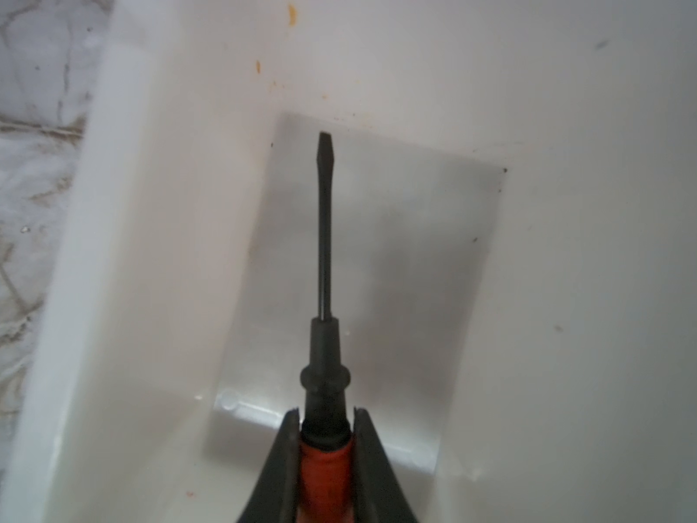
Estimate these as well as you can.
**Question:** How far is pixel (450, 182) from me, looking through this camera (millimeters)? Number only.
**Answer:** 127

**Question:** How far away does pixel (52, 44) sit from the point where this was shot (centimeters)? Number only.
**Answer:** 12.2

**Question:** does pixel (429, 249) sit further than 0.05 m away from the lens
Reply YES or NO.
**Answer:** YES

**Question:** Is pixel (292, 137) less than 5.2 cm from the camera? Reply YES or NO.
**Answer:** NO

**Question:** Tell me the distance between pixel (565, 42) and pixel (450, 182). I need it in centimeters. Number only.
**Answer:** 6.4

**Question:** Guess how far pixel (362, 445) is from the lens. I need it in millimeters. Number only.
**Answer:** 77

